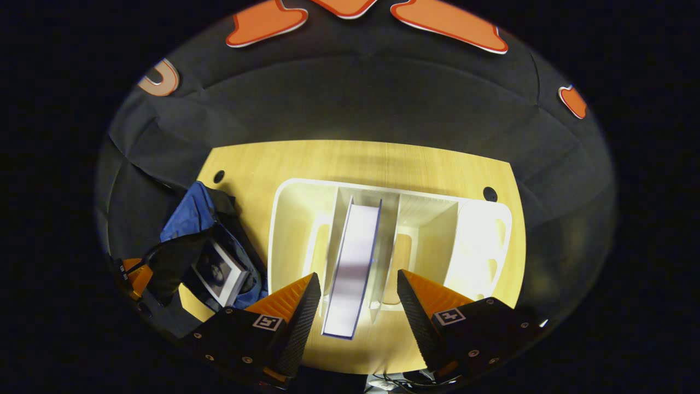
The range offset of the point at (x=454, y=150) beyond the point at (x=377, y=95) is 166 mm.
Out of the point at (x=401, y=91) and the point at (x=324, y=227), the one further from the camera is the point at (x=324, y=227).
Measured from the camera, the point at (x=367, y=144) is 471 mm away.
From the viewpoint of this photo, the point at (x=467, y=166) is 417 mm away.
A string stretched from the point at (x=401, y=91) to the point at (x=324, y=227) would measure 360 mm.
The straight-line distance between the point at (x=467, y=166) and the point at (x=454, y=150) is 65 mm.
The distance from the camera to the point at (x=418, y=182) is 416 mm.
